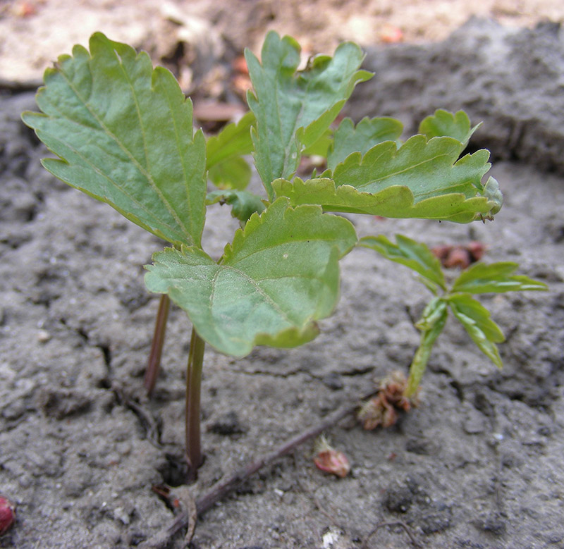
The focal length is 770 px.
[request] Can you tell how much farther the camera is from the surface at (55, 303) than from the leaf stalk at pixel (194, 405)? Use a full sentence.
[reply] The range offset of the surface at (55, 303) beyond the leaf stalk at pixel (194, 405) is 1.2 inches.
[request] Can you tell how much farther the camera is from the surface at (174, 396) than from the surface at (84, 67)? Use a full sentence.
[reply] The range offset of the surface at (174, 396) beyond the surface at (84, 67) is 0.8 inches.
[request] Can you tell how much farther the camera is from the surface at (283, 42) than from the young leaf at pixel (384, 201)? Use a full sentence.
[reply] The range offset of the surface at (283, 42) beyond the young leaf at pixel (384, 201) is 0.9 inches.
[request] What's the length of the vector from the young leaf at pixel (384, 201) to the leaf stalk at pixel (194, 405)? Use a full sentence.
[reply] The Euclidean distance from the young leaf at pixel (384, 201) to the leaf stalk at pixel (194, 405) measures 1.6 inches.
[request] Determine the distance from the surface at (174, 396) to the surface at (55, 303). Use a full sentence.
[reply] The segment joining the surface at (174, 396) and the surface at (55, 303) has a length of 1.2 inches.
